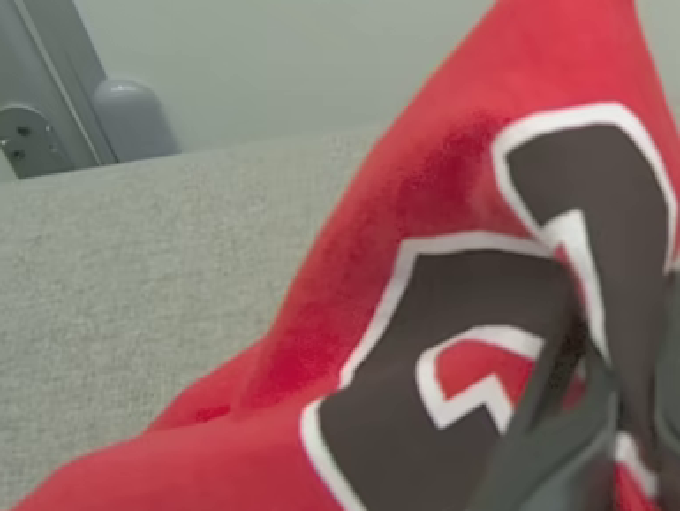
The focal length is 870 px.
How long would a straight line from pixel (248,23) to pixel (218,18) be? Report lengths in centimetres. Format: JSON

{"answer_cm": 1.9}

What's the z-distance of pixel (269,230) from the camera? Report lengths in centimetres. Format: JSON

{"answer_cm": 33.2}

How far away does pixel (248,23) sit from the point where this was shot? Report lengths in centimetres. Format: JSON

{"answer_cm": 62.9}

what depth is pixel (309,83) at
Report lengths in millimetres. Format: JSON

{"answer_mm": 662}

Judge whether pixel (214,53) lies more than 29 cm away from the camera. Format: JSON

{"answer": true}

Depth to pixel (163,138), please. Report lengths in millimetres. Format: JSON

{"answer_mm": 691}

